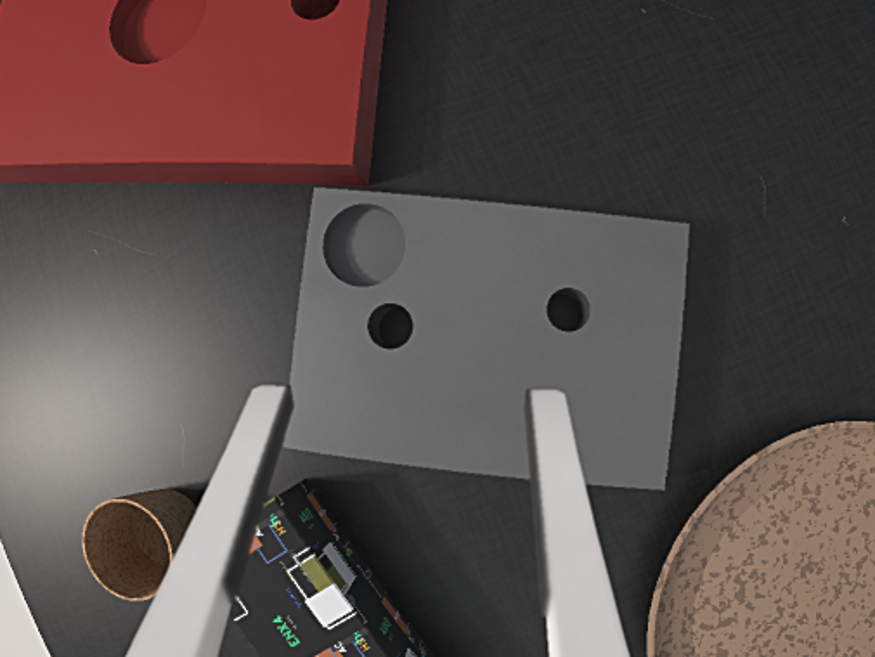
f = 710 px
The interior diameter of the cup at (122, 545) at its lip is 0.045m.
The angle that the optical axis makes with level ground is 85 deg.
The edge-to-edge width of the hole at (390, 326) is 0.019m.
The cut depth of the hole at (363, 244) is 0.012m.
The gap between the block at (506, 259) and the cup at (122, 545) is 0.063m.
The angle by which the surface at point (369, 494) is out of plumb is 90 deg.
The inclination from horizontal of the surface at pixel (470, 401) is 0 deg.
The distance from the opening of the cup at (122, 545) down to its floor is 0.043m.
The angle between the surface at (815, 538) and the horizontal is 0 deg.
